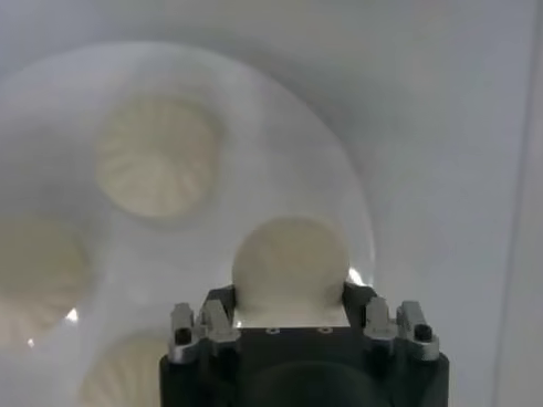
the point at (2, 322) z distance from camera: 23 centimetres
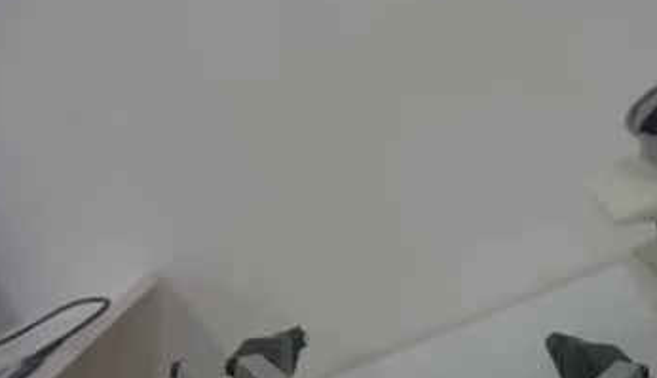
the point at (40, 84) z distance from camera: 73 centimetres
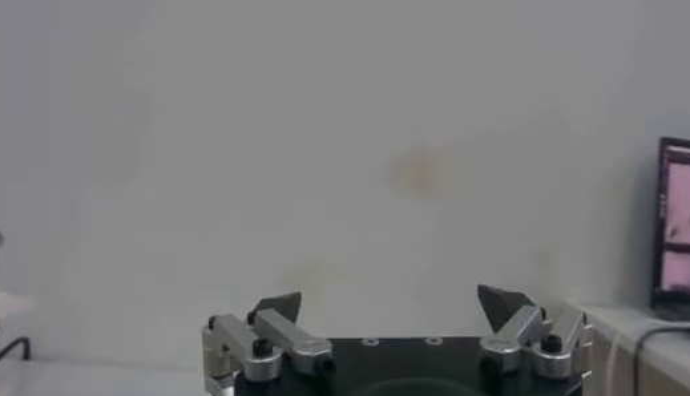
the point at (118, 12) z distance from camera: 62 centimetres
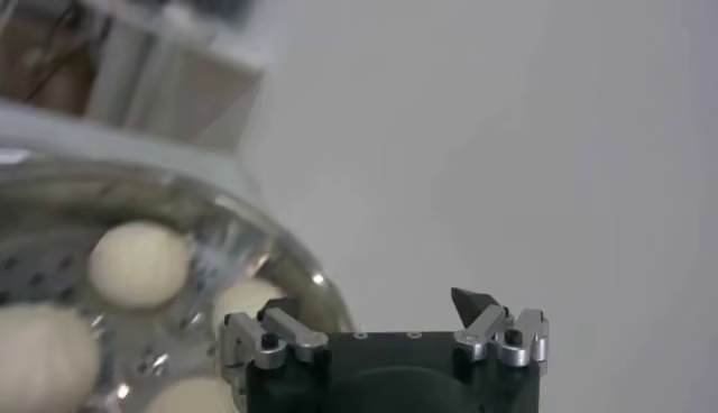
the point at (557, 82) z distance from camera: 43 centimetres
